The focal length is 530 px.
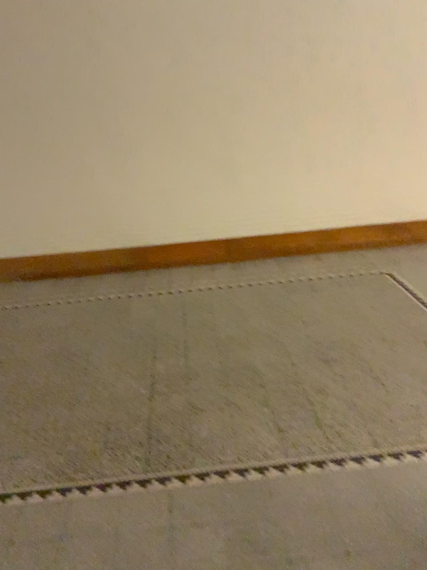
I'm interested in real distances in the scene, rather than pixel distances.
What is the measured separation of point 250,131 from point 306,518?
3.23 m

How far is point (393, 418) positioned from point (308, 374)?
0.56 meters

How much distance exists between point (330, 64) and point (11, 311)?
3217 mm

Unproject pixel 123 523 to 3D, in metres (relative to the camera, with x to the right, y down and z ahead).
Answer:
(-0.34, 0.91, 2.02)

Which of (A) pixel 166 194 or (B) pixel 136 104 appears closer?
(B) pixel 136 104

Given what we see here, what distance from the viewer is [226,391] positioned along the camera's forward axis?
2856 millimetres

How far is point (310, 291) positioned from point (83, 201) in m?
2.06

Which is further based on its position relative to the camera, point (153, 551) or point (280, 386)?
point (280, 386)

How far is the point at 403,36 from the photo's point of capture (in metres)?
4.20

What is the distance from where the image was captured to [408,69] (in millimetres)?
4296

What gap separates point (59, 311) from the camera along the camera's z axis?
407 cm

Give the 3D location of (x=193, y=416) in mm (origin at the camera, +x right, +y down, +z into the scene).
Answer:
(-99, 654, 2651)

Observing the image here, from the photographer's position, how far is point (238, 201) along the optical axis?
4.61 meters

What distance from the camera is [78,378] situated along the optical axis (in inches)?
121

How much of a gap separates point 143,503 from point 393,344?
183cm

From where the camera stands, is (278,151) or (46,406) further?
(278,151)

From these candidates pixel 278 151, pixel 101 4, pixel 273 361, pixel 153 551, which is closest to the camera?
pixel 153 551

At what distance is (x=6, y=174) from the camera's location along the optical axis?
439cm

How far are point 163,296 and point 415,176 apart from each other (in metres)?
2.42

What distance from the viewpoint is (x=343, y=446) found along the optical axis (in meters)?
2.36

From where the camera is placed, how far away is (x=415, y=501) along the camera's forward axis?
6.69 feet

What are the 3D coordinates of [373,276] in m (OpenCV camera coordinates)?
(1.29, -0.07, 4.29)

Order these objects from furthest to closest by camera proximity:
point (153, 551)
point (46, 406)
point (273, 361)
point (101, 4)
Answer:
point (101, 4), point (273, 361), point (46, 406), point (153, 551)
